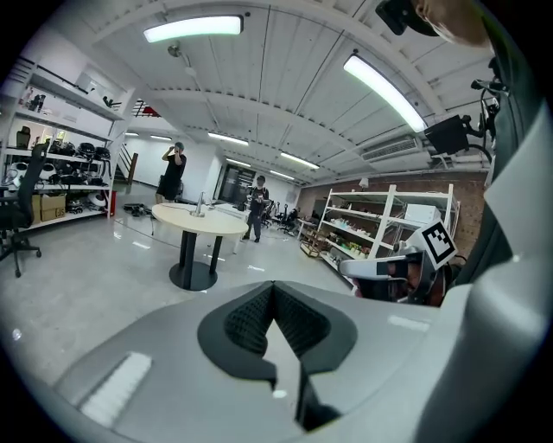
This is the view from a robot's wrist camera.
> Depth reading at the point at column 331, row 285 in feet?
6.9
> Give a pixel on a lamp, and its distance along the optical axis in feet.
column 200, row 205, 4.0 feet
